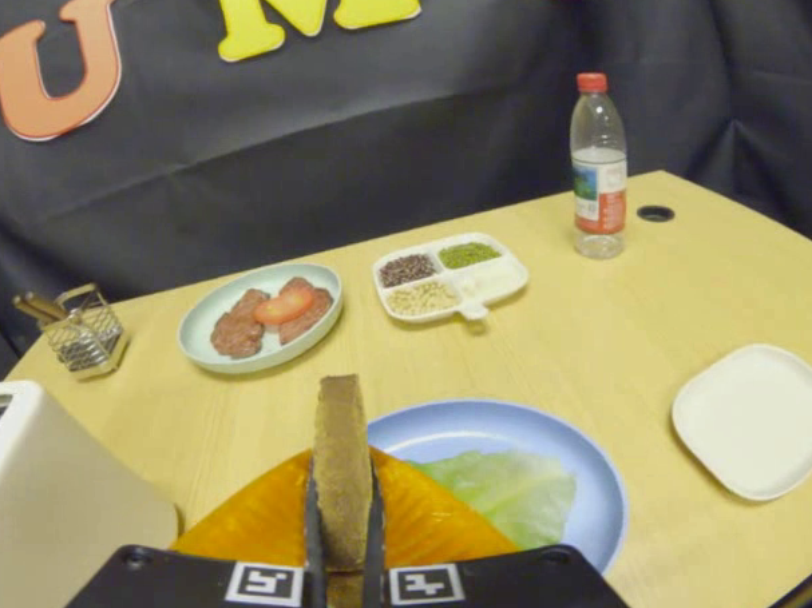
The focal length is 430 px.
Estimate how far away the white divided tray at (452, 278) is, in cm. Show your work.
Real span ≈ 16.4 cm
Edge pixels: (379, 299), (522, 264)
Span in pixels = sqrt((522 - 379)^2 + (299 - 264)^2) = 147 px
Depth = focal length * real span / span in pixels = 430 * 16.4 / 147 = 48.0 cm
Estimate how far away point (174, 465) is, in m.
0.296
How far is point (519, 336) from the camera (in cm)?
36.5
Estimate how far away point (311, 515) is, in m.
0.092
